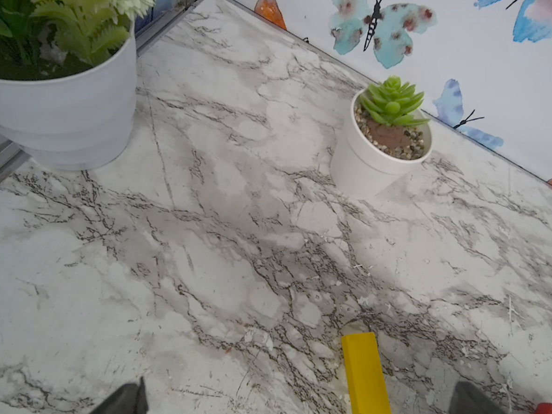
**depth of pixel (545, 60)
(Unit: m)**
0.396 meters

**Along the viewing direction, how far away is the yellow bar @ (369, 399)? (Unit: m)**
0.257 meters

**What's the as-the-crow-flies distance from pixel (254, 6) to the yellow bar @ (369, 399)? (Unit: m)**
0.519 meters

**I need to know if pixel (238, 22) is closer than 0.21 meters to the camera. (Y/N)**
N

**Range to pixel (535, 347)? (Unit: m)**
0.331 meters

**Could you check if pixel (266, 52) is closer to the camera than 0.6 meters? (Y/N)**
Y

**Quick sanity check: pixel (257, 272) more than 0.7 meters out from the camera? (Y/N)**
N

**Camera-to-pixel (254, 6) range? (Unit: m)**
0.499 meters

